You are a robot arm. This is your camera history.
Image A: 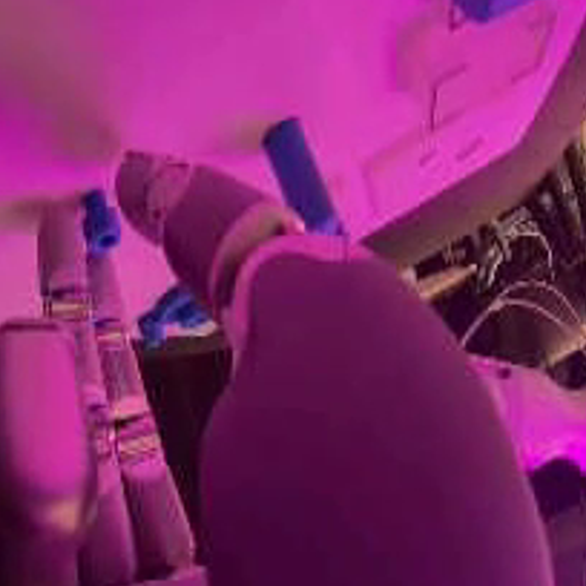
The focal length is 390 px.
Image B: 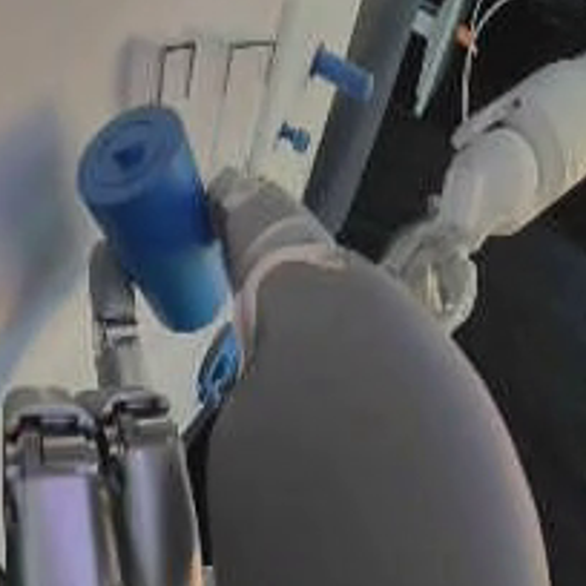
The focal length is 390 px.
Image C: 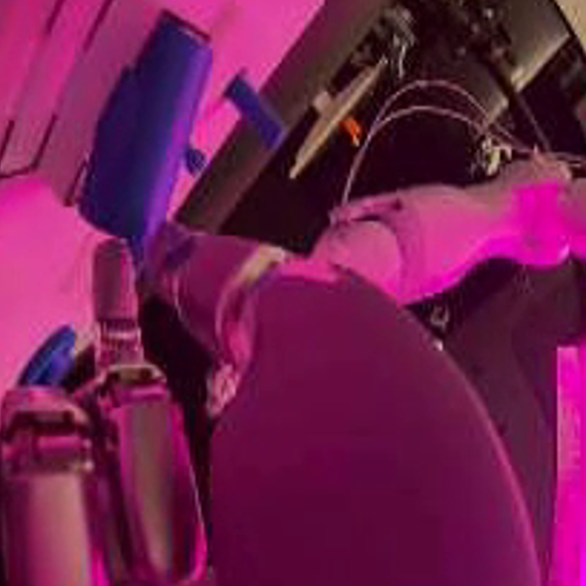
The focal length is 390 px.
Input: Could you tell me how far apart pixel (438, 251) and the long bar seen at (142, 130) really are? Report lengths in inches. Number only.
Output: 17.0
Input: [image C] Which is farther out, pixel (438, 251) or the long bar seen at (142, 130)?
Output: pixel (438, 251)
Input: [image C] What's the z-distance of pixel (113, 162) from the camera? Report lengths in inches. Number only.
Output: 4.5
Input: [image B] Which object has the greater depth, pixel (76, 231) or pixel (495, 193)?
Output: pixel (495, 193)
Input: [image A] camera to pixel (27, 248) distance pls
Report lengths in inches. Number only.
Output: 5.3
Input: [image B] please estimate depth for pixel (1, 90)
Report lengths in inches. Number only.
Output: 3.2
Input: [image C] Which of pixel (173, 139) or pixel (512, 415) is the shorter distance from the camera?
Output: pixel (173, 139)
